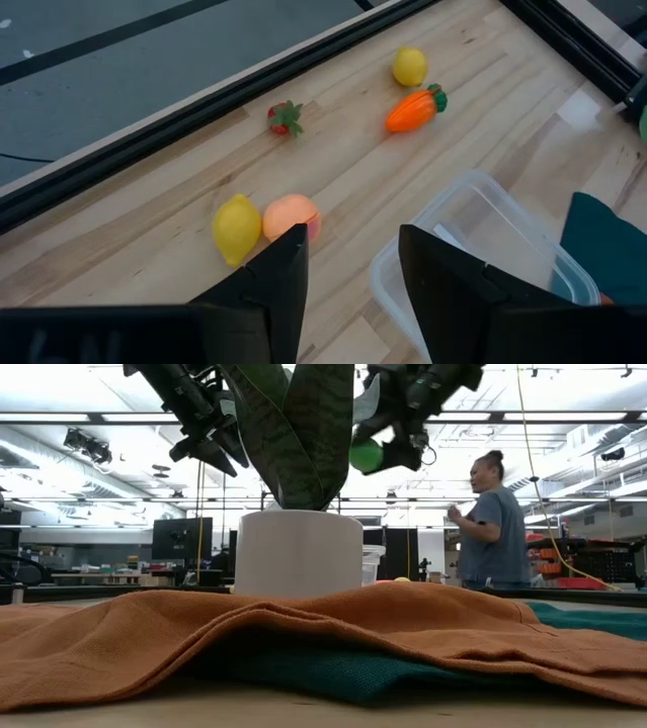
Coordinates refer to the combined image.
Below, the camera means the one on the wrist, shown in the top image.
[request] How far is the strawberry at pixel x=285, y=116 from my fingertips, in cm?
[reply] Around 26.0 cm
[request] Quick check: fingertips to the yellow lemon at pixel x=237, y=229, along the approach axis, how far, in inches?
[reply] Around 6.0 in
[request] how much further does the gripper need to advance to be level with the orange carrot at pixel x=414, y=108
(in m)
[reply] Around 0.294 m
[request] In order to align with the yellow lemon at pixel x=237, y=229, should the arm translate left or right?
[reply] Left
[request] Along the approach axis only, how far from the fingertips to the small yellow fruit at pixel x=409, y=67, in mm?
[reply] Around 339 mm
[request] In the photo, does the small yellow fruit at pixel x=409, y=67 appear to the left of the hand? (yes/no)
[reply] No
